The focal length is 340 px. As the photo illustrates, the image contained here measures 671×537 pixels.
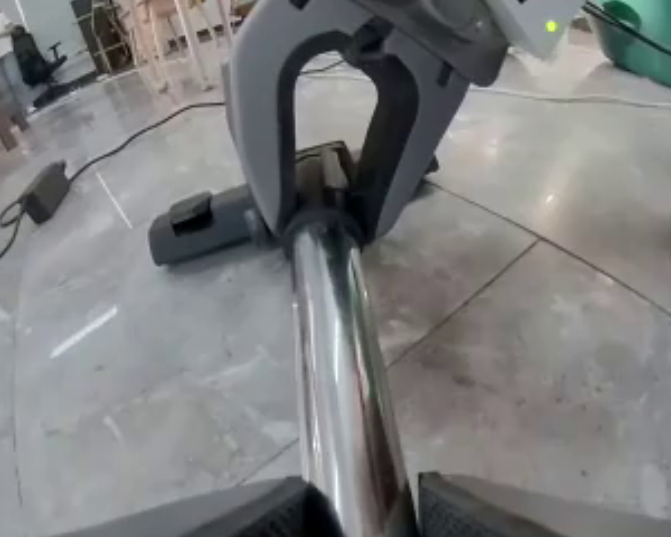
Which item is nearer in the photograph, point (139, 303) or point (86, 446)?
point (86, 446)

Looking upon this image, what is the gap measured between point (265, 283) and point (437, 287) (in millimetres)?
122

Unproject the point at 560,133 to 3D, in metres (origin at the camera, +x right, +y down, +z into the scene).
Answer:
(0.292, -0.187, 0.386)

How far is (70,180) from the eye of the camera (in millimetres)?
529

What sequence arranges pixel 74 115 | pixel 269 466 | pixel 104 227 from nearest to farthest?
pixel 269 466 < pixel 104 227 < pixel 74 115

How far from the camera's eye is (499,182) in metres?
0.307

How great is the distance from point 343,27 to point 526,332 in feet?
0.603

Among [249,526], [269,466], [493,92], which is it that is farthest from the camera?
[493,92]

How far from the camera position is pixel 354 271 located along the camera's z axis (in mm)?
146

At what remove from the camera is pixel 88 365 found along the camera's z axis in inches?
8.39

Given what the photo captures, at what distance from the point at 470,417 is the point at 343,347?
86 millimetres

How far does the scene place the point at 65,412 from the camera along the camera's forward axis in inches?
7.33

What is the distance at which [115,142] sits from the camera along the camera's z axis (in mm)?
655

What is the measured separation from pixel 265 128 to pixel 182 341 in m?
0.152

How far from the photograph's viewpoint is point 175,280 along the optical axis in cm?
26.5

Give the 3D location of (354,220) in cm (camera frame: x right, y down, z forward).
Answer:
(0.9, -2.4, 16.5)

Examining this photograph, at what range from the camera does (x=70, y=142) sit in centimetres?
82.3

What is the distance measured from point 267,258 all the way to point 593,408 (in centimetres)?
24.1

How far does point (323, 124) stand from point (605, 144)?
0.383 metres

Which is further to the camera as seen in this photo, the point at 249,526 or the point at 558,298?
the point at 558,298

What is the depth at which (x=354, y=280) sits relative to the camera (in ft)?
0.460

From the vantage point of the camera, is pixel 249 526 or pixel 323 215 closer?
pixel 249 526

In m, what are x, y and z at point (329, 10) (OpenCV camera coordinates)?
(-0.003, -0.102, 0.119)
